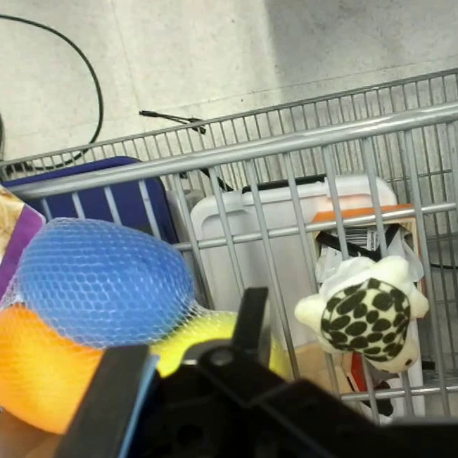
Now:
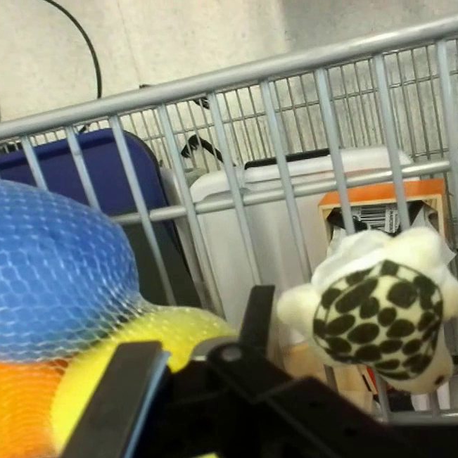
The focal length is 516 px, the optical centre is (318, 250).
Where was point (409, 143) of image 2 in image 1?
[387, 169]
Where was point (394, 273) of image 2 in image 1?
[377, 286]
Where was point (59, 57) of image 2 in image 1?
[63, 84]
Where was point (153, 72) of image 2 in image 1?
[152, 99]
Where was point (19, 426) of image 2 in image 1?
hidden
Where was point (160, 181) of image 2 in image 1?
[167, 203]
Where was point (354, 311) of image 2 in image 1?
[350, 313]
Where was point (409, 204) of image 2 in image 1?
[387, 227]
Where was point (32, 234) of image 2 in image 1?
[132, 260]
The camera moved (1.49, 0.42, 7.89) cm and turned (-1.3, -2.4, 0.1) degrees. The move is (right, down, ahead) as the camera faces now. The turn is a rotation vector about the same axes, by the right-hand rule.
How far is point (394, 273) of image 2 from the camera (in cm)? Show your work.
In image 1: (377, 286)
Lens distortion: small
Corrected for the turn = (377, 286) rotated by (1.3, 2.4, -0.1) degrees = (399, 274)
Shift in x = 399 - 394 = 5 px, too small to triangulate
Depth by eye ≈ 16.8 cm
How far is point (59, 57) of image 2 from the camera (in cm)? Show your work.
In image 1: (63, 84)
Lens distortion: small
Corrected for the turn = (63, 84) rotated by (1.3, 2.4, -0.1) degrees = (87, 75)
Shift in x = 87 - 59 = 28 px
Pixels from centre = 87 - 318 = -231 px
Depth = (focal length · move right - pixels from centre · move ahead) / shift = (516 · 1.49 - (-231) · 7.89) / 28 = (768.84 - (-1822.59)) / 28 = 2591.43 / 28 = 92.6 cm
